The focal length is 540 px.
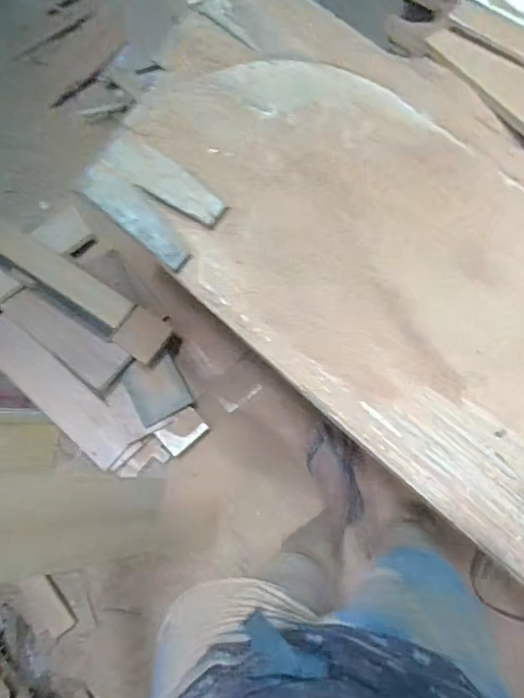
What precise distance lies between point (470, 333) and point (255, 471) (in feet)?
2.664

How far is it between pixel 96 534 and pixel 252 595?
3.007ft

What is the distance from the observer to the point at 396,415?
70.1 centimetres

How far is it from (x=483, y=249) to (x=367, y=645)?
47.1 centimetres

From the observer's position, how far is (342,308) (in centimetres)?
72.4

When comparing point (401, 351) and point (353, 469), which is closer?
point (401, 351)

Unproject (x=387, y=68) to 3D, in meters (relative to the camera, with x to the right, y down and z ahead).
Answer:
(0.173, -0.385, 0.745)

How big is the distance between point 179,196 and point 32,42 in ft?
3.147

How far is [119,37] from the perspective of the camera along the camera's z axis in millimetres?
1318

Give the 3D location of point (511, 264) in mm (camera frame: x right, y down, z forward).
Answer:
(307, -104, 665)

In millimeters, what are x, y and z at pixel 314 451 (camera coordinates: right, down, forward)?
(126, 249, 1311)

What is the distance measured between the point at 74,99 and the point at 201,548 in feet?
3.867

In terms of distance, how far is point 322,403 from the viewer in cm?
72.3

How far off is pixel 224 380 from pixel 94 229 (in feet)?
1.631

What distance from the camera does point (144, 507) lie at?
1463 mm

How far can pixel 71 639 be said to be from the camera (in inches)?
56.30

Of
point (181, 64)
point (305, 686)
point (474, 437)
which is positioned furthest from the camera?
point (181, 64)

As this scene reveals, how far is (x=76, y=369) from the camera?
1313 millimetres

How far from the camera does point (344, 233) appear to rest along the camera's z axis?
2.383ft

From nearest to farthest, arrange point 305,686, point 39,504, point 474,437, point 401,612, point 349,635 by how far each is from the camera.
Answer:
point 305,686
point 349,635
point 401,612
point 474,437
point 39,504

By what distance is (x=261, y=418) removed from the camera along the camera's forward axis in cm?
134.5

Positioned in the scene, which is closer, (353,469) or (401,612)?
(401,612)

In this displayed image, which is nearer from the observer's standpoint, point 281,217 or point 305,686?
point 305,686
